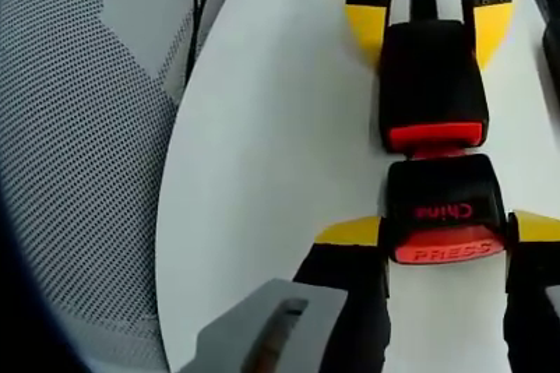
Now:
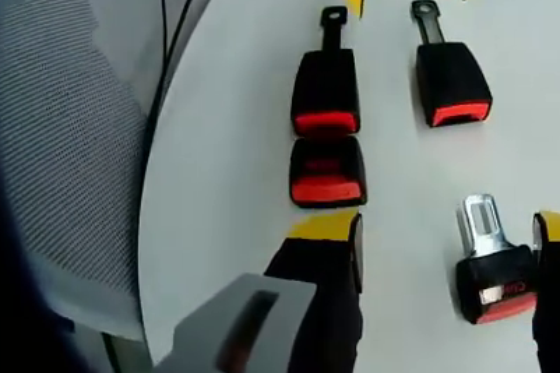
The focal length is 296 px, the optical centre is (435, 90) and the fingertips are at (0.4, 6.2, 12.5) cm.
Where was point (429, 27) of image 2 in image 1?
out of view
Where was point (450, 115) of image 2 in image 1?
out of view
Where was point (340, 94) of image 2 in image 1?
[456, 92]
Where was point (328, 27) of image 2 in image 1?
out of view
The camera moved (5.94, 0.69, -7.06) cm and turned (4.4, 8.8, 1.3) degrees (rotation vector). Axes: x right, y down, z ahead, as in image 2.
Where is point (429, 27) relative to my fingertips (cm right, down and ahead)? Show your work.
In image 1: out of view, so can't triangulate
Depth by eye ≈ 28.9 cm
Right of the camera = (x - centre x) * depth / focal length = (429 - 435) * 28.9 / 296 = -0.6 cm
Down from the camera = (y - centre y) * depth / focal length = (27 - 90) * 28.9 / 296 = -6.2 cm
Offset = (right, down, depth) - fingertips = (-0.6, -6.2, 28.9) - (0.4, 6.2, 12.5) = (-1.0, -12.4, 16.4) cm
Between the fingers? no
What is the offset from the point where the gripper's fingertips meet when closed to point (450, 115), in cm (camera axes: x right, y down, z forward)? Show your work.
In image 1: out of view, so can't triangulate
Depth by eye ≈ 22.3 cm
Right of the camera = (x - centre x) * depth / focal length = (450 - 435) * 22.3 / 296 = 1.1 cm
Down from the camera = (y - centre y) * depth / focal length = (115 - 90) * 22.3 / 296 = 1.9 cm
Offset = (right, down, depth) - fingertips = (1.1, 1.9, 22.3) - (0.4, 6.2, 12.5) = (0.7, -4.3, 9.8) cm
Between the fingers? no
